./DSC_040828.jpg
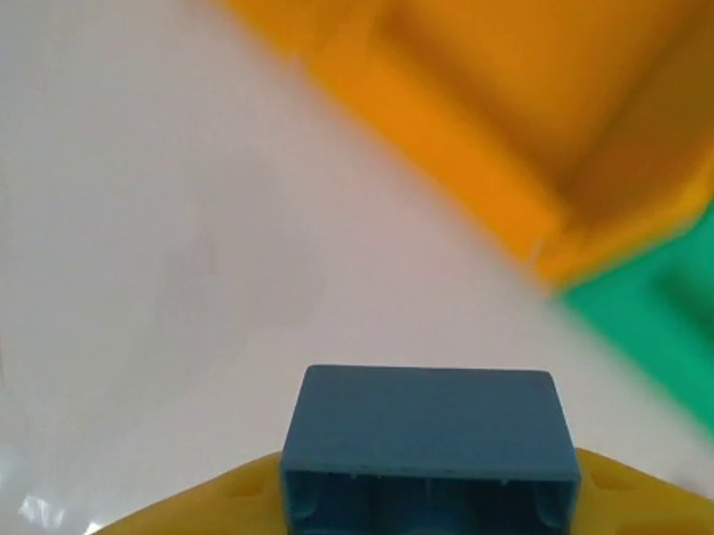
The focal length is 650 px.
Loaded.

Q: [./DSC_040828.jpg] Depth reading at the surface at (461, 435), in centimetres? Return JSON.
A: {"result_cm": 7.0}
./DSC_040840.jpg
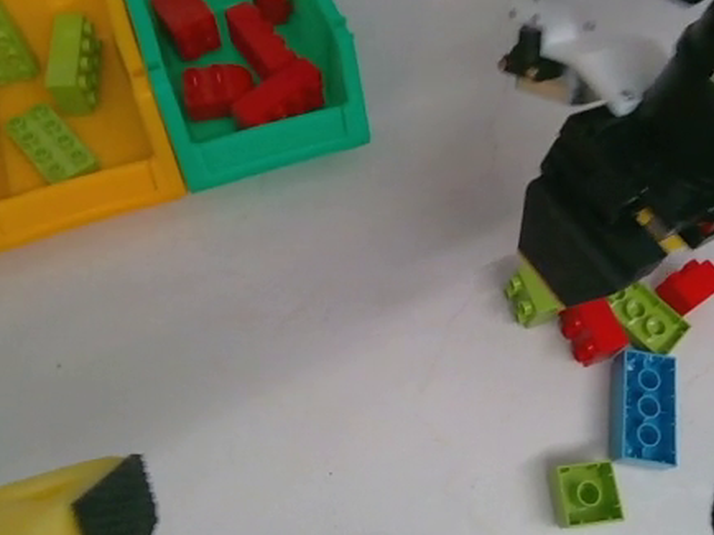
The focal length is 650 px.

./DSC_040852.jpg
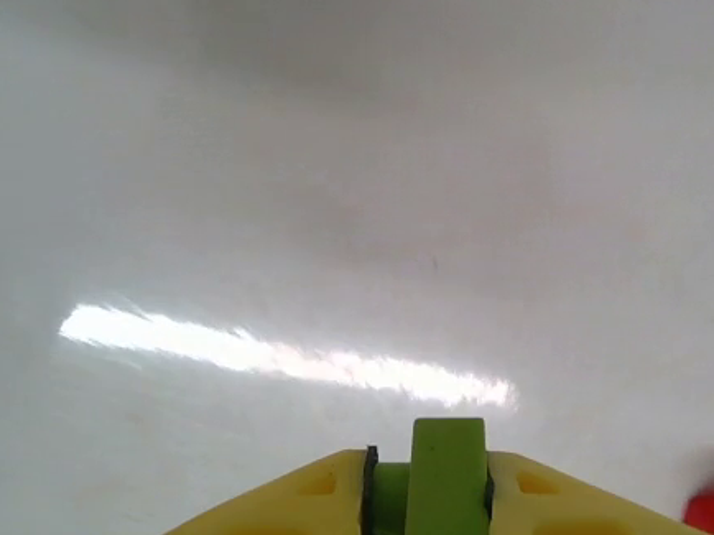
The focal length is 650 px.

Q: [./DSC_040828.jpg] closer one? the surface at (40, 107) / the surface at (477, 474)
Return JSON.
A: {"result": "surface at (477, 474)"}
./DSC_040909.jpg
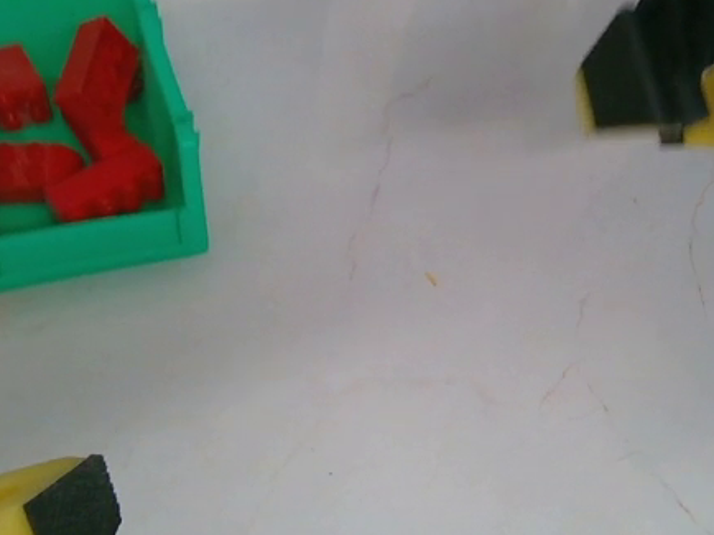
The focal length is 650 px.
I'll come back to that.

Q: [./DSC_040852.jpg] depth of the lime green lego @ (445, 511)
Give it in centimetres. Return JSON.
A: {"result_cm": 7.5}
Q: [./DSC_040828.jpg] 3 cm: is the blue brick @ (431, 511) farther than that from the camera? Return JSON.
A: {"result": true}
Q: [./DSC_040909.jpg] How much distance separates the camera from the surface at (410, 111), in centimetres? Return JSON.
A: {"result_cm": 50.3}
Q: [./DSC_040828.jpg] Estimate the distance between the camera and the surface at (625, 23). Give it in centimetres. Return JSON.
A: {"result_cm": 25.6}
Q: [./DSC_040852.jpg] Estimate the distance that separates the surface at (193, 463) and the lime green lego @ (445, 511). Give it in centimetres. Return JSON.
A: {"result_cm": 12.6}
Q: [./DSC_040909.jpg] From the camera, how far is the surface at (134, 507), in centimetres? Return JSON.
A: {"result_cm": 33.9}
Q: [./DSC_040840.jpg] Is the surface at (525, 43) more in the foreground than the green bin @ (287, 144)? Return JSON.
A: {"result": true}
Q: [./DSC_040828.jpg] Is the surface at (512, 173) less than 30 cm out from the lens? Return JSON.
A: {"result": true}
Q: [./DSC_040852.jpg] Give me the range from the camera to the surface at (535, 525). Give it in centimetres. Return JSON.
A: {"result_cm": 6.9}
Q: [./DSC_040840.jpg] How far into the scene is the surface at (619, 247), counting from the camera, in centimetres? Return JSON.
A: {"result_cm": 25.4}
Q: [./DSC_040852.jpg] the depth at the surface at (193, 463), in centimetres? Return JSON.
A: {"result_cm": 18.5}
